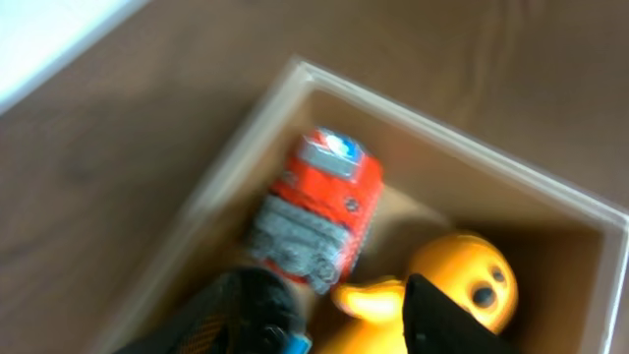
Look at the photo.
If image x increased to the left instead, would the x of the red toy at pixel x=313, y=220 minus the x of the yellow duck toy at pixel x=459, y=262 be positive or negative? positive
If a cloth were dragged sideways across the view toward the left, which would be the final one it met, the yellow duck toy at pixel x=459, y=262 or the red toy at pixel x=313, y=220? the red toy
